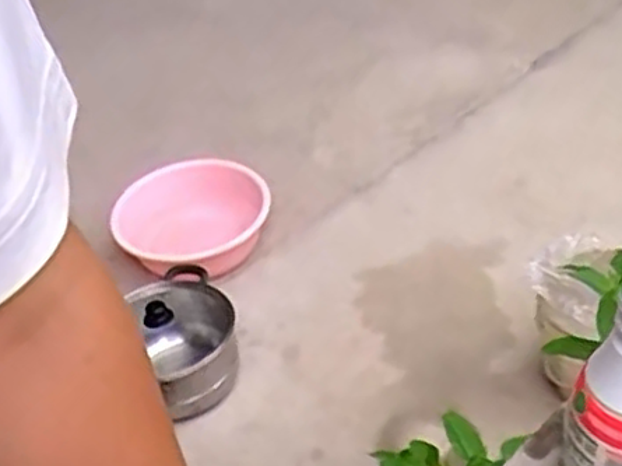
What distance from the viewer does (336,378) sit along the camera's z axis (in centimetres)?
178.7

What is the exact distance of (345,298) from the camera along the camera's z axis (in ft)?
6.490

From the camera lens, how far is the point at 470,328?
1.852 m

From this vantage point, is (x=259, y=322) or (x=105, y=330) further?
(x=259, y=322)

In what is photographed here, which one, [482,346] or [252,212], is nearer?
[482,346]

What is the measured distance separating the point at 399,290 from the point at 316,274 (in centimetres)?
19.2

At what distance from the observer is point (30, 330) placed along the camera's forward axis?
0.938ft

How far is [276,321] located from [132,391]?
5.266ft

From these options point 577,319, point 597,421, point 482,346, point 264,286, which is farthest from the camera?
point 264,286

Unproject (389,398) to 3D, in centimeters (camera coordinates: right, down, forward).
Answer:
(15.2, 32.0, 169.9)

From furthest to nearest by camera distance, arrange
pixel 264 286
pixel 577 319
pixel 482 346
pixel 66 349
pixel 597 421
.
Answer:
1. pixel 264 286
2. pixel 482 346
3. pixel 577 319
4. pixel 597 421
5. pixel 66 349

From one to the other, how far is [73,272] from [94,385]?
1.51 inches

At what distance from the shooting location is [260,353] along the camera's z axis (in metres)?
1.852

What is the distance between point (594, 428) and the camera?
467mm

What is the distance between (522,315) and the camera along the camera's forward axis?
1.796 m

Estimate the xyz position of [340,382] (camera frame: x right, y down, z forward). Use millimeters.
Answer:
(59, 302, 1779)

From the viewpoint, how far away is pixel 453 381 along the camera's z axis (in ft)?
6.056

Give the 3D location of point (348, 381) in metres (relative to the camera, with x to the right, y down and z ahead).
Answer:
(0.076, 0.299, 1.775)

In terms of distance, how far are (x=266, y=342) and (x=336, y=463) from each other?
0.339 metres

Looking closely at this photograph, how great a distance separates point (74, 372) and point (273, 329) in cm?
160.8

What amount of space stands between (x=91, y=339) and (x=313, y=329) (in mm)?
1588

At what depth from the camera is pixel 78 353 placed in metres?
0.297
